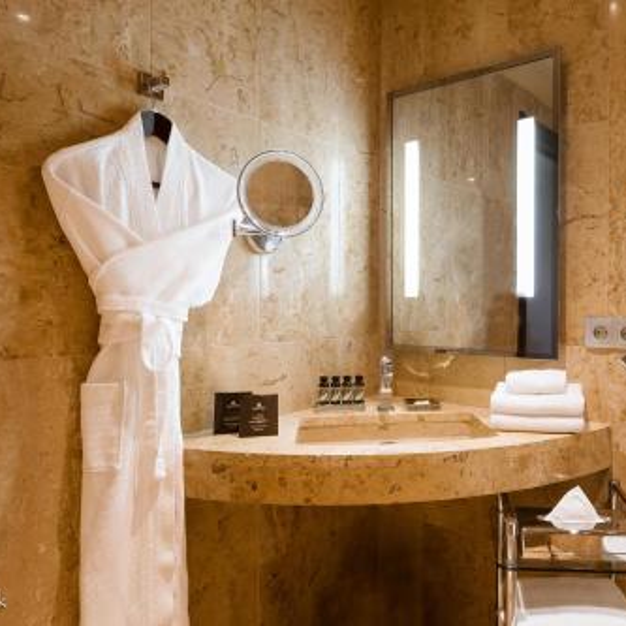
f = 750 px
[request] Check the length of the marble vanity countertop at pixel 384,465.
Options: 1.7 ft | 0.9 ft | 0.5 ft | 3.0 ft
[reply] 3.0 ft
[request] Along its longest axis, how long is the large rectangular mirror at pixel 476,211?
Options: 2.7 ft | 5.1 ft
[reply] 2.7 ft
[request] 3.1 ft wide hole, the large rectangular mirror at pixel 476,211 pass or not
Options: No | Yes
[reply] Yes
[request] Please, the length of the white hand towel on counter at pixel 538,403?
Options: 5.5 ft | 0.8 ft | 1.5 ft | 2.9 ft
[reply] 0.8 ft
